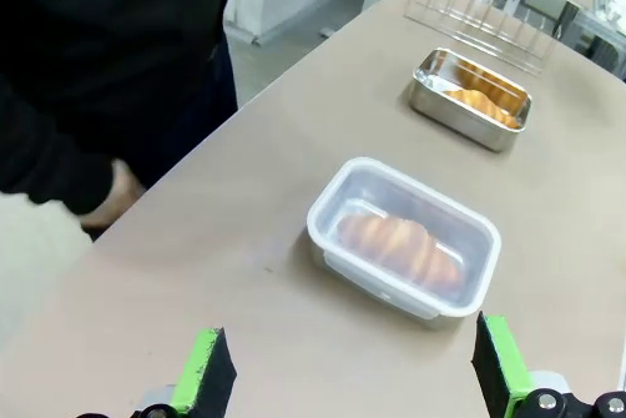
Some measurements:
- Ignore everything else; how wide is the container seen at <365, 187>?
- 13 centimetres
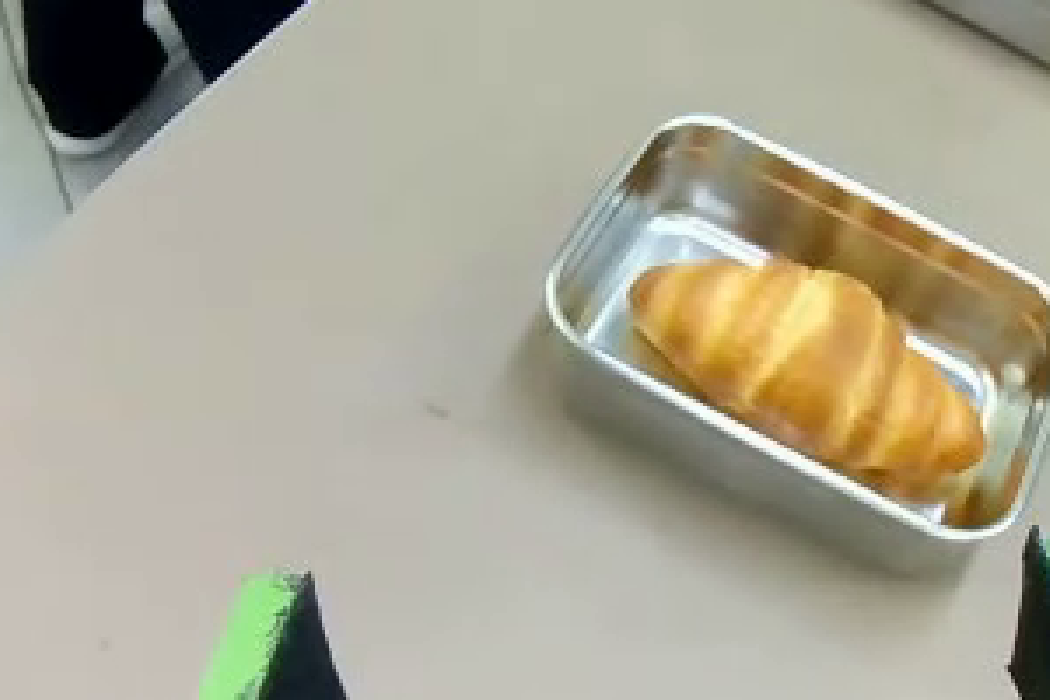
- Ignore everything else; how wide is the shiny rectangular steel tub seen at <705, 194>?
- 12 centimetres
